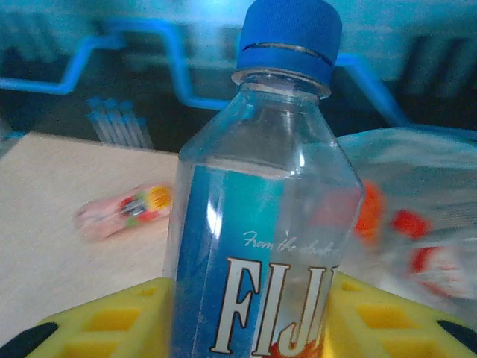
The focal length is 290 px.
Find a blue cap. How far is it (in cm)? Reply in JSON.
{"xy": [288, 35], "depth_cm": 7.8}
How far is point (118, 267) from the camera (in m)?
0.507
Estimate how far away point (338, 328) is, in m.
0.065
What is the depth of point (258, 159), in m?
0.069
